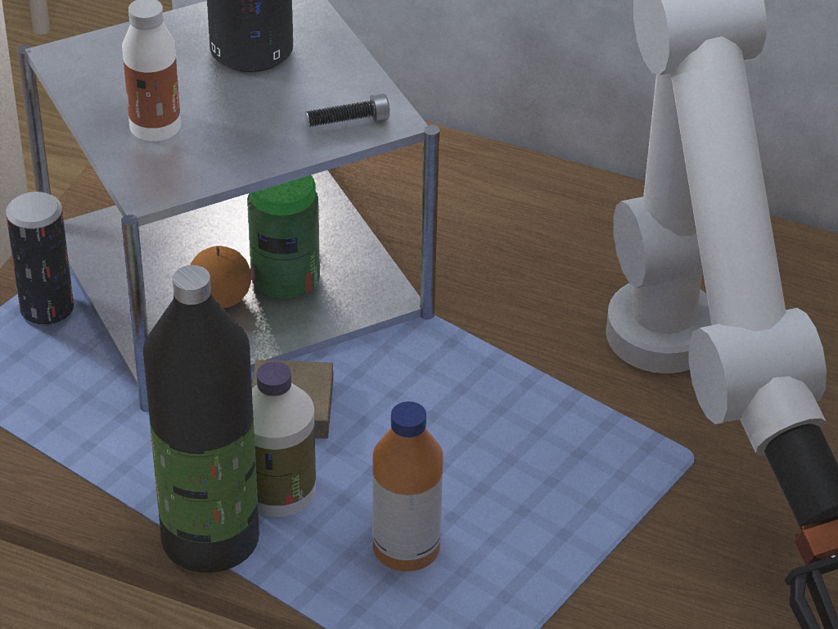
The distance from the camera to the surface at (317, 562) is 6.5 ft.
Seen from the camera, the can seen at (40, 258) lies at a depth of 7.0 ft.
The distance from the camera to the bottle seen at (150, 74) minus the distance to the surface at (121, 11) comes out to -5.5 ft.
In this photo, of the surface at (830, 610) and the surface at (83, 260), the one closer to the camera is the surface at (830, 610).
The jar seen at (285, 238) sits 7.0 ft from the camera.
